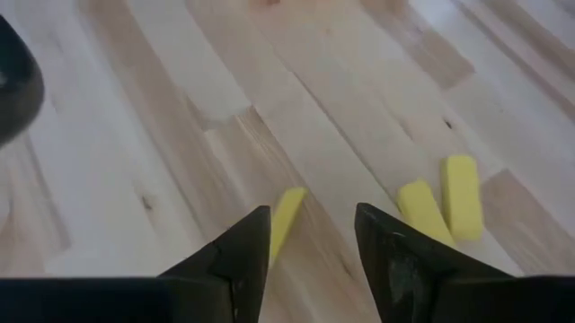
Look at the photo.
Query: Reading the photo right to left like a line of Arabic text, do you come to the yellow eraser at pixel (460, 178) before or after the photo's centre?
(A) before (B) after
Result: A
Query: Suppose someone pokes the yellow eraser so it slides right in the picture; does it go away from the centre or toward the centre of the frame?
(A) away from the centre (B) toward the centre
Result: A
